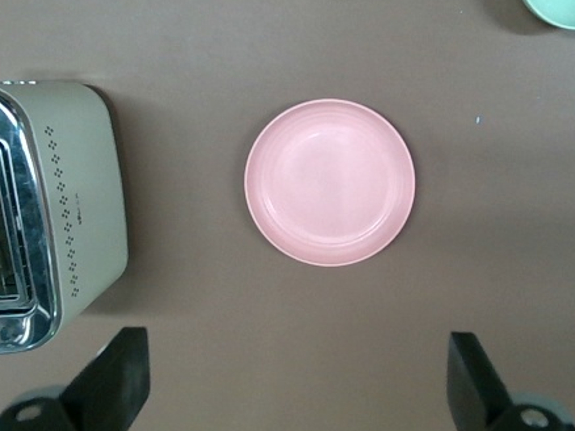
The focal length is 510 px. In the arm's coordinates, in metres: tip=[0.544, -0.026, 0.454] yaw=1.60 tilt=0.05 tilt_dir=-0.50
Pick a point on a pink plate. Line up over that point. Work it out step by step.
Pink plate: pixel (328, 168)
Where the gripper would land: (331, 171)
Offset right in the image ~ -0.004 m
Offset up in the image ~ 0.002 m
Image right, in the arm's axes = (cos(yaw), sin(yaw)) = (cos(1.60), sin(1.60)) = (-0.029, 1.000)
Image up, in the arm's axes = (-sin(yaw), cos(yaw)) = (-1.000, -0.029)
Move = offset right * image right + offset up * image up = -0.004 * (-0.029, 1.000) + 0.002 * (-1.000, -0.029) = (-0.002, -0.004) m
New position = tip + move = (0.544, -0.026) + (-0.002, -0.004) = (0.542, -0.030) m
Distance to move = sqrt((-0.002)**2 + (-0.004)**2) = 0.004 m
Lined up to begin with (within 0.02 m)? 0.004 < 0.02, so yes
